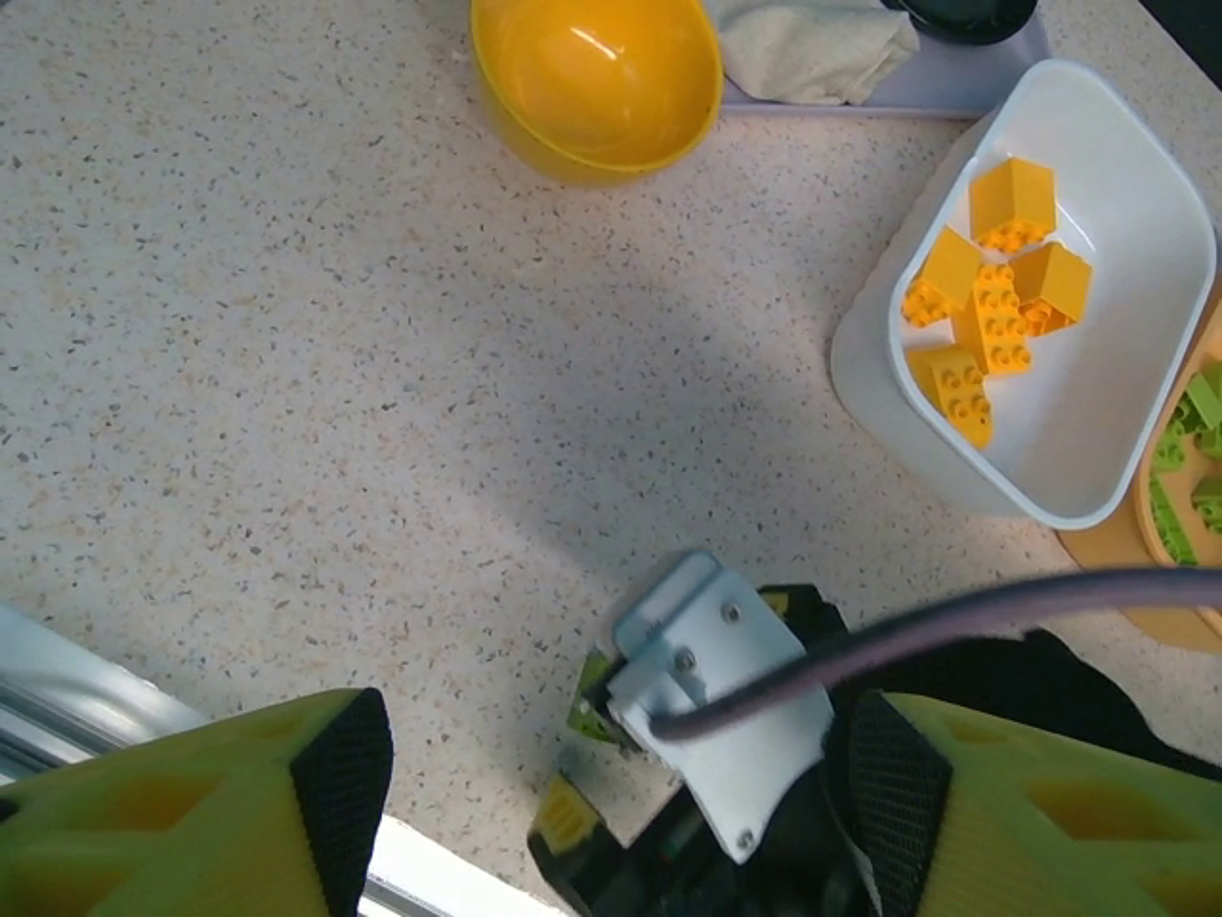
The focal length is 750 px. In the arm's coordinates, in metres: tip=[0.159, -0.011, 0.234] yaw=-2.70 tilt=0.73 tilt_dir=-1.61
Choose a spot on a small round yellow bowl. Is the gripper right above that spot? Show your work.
Small round yellow bowl: at (600, 86)
Spot straight below the gripper: (412, 622)
Error right in the picture ≈ 0.073 m
Error up in the picture ≈ 0.248 m
Picture right, in the arm's axes = (cos(yaw), sin(yaw)) = (cos(-2.70), sin(-2.70)) = (-0.904, -0.427)
Picture up, in the arm's axes = (-sin(yaw), cos(yaw)) = (0.427, -0.904)
Move = error right × picture right + error up × picture up = 0.073 × (-0.904, -0.427) + 0.248 × (0.427, -0.904) = (0.040, -0.255) m
Target = tip + move = (0.159, -0.011) + (0.040, -0.255) = (0.199, -0.266) m
Length of the move = √(0.040² + (-0.255)²) = 0.258 m
Lined up (within 0.02 m)? 0.258 ≥ 0.02, so no
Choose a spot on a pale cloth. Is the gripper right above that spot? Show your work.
Pale cloth: at (812, 52)
Spot straight below the gripper: (412, 622)
Error right in the picture ≈ 0.179 m
Error up in the picture ≈ 0.281 m
Picture right, in the arm's axes = (cos(yaw), sin(yaw)) = (cos(-2.70), sin(-2.70)) = (-0.904, -0.427)
Picture up, in the arm's axes = (-sin(yaw), cos(yaw)) = (0.427, -0.904)
Move = error right × picture right + error up × picture up = 0.179 × (-0.904, -0.427) + 0.281 × (0.427, -0.904) = (-0.042, -0.330) m
Target = tip + move = (0.159, -0.011) + (-0.042, -0.330) = (0.117, -0.341) m
Length of the move = √((-0.042)² + (-0.330)²) = 0.333 m
Lined up (within 0.02 m)? 0.333 ≥ 0.02, so no
